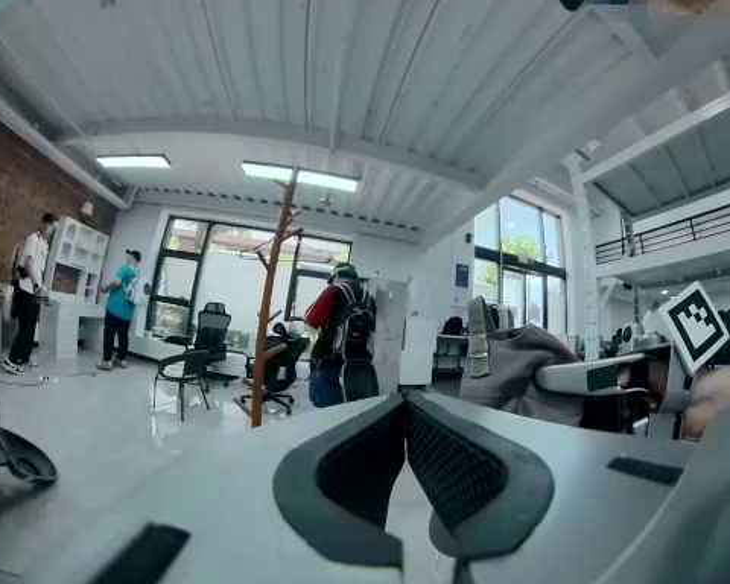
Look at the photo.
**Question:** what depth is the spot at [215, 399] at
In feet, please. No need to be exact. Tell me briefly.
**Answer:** Estimated at 8 feet.

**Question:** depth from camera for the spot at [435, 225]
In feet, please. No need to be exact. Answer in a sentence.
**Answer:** That's 11 feet.

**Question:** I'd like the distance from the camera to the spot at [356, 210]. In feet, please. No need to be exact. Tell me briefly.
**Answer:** Estimated at 12 feet.

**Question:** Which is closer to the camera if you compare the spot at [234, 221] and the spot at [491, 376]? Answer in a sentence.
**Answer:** The closer one is the spot at [491, 376].

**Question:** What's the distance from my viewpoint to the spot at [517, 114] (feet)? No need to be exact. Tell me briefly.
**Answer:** Roughly 4 feet.

